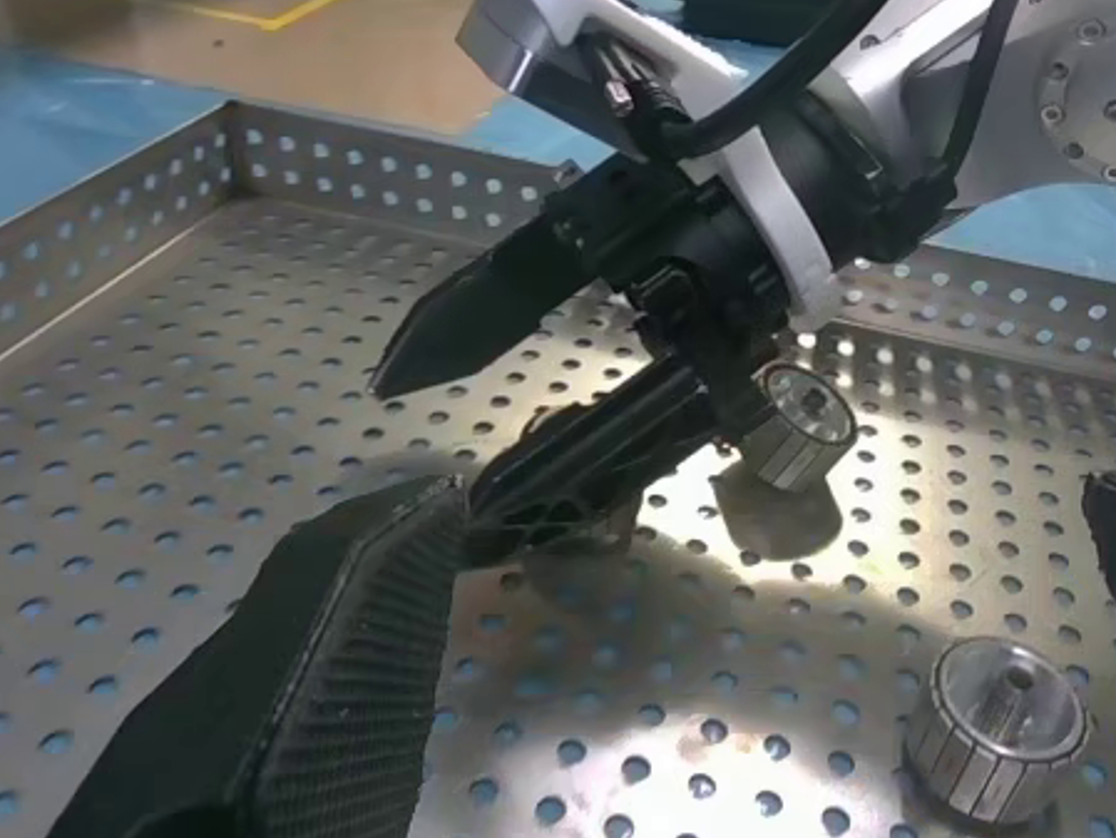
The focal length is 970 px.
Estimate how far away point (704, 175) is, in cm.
22.0
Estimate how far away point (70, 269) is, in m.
0.317
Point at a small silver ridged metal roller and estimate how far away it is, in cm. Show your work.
Pixel: (1000, 727)
Endpoints: (950, 805), (1038, 657)
Span in the image = √((1038 − 950)² + (805 − 657)²) = 172 px
Real span ≈ 3.8 cm
Distance from the camera = focal length × real span ÷ span in the image = 970 × 3.8 ÷ 172 = 21.4 cm
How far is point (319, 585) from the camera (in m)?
0.073
